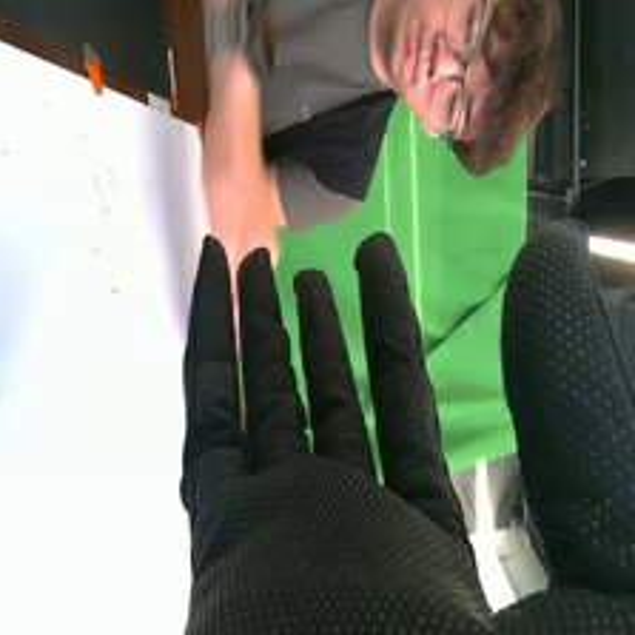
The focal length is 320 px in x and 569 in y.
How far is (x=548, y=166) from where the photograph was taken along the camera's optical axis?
90.96 inches

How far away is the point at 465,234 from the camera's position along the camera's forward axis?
54.11 inches

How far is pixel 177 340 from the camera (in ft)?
1.074

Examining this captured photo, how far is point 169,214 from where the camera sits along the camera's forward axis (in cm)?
32.2

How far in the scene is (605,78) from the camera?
1.827 metres

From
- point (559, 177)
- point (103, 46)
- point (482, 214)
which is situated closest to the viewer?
point (103, 46)

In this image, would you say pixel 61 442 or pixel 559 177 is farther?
pixel 559 177

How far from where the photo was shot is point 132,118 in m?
0.270

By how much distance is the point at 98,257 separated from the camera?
223 mm

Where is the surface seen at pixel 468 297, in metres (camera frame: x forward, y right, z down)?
(1.442, 0.680, -0.050)

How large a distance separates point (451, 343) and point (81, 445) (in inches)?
58.49

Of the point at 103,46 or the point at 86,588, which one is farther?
the point at 103,46

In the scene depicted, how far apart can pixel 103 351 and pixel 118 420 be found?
0.031 metres

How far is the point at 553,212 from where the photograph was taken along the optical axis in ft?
7.424

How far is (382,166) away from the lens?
4.464ft

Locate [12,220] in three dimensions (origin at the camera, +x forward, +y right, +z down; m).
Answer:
(0.165, -0.157, -0.028)

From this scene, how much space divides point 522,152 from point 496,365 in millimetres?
532

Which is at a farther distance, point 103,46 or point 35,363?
point 103,46

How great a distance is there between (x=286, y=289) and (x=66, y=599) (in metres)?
1.258

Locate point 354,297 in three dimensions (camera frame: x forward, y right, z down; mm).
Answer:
(1426, 164, -50)

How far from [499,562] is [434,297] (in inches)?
107.45

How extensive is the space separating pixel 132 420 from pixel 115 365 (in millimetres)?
29

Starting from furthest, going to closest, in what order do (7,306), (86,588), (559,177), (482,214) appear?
1. (559,177)
2. (482,214)
3. (86,588)
4. (7,306)
